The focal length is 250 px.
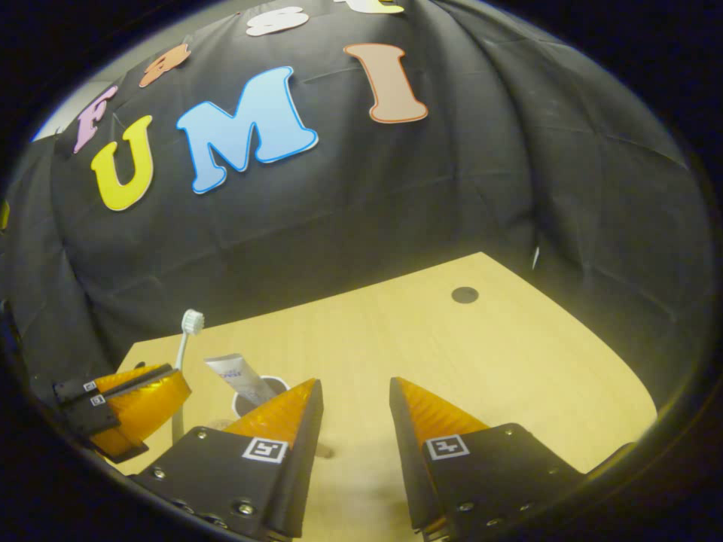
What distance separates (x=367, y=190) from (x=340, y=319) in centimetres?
33.1

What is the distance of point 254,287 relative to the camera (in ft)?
1.95

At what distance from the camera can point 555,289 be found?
0.51m

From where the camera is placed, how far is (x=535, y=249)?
59.1 centimetres

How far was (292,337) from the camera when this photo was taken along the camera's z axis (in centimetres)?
45.9

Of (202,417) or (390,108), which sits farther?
(390,108)

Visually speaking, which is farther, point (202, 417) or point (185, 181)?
point (185, 181)

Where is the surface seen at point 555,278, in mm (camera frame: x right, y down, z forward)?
(526, 17, 504)

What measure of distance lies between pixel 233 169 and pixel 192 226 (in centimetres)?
19.6

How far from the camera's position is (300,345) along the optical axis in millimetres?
434

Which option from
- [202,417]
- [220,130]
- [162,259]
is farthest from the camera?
[162,259]

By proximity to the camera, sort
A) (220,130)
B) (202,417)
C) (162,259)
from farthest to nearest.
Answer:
(162,259), (220,130), (202,417)

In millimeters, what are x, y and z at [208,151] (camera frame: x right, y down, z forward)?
(-365, -332, 435)

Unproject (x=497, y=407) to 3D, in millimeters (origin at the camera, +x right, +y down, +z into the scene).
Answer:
(174, 193, 225)

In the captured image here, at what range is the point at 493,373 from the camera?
27.6cm

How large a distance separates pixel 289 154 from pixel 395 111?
27.5cm

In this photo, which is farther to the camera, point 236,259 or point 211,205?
point 236,259

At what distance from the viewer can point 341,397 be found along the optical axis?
0.31 metres

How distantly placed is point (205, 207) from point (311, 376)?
49.9cm

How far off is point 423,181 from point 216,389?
0.68 metres

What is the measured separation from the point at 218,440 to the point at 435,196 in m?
0.63

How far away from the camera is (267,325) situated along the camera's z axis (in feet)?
1.68

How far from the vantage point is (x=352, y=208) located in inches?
21.59
